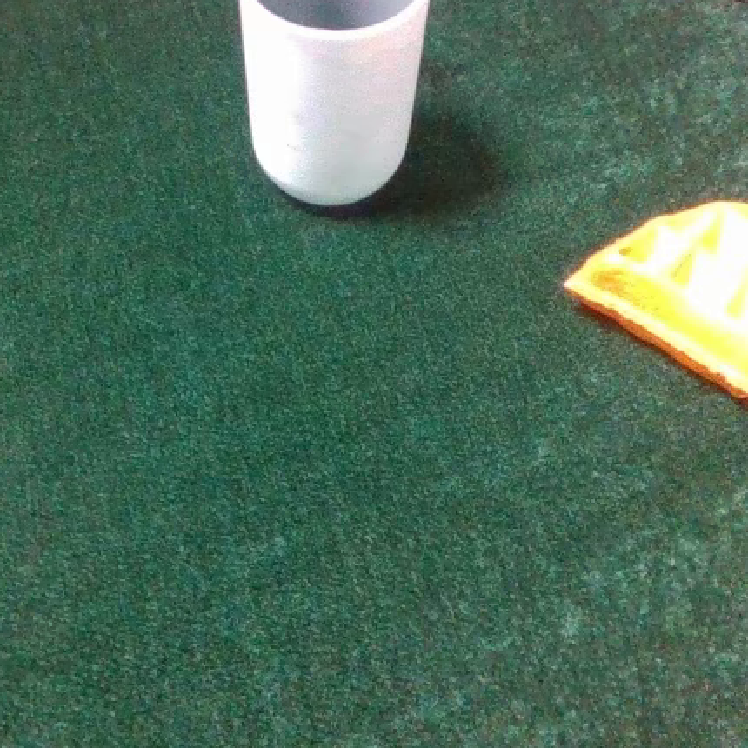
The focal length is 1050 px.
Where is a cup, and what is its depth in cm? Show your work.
Pixel: (336, 61)
Edges: (244, 64), (420, 64)
Size in pixels = 420 − 244 = 176 px
True size ≈ 6.8 cm
Depth = focal length × true size ÷ size in pixels = 1050 × 6.8 ÷ 176 = 40.6 cm
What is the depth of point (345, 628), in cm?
36.6
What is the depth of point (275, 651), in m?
0.362
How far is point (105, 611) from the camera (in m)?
0.370
